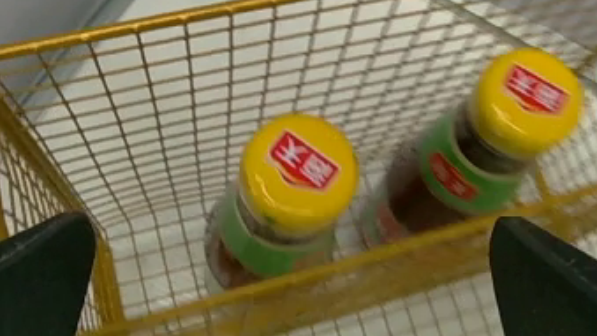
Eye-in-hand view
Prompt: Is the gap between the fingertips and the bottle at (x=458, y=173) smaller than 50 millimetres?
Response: No

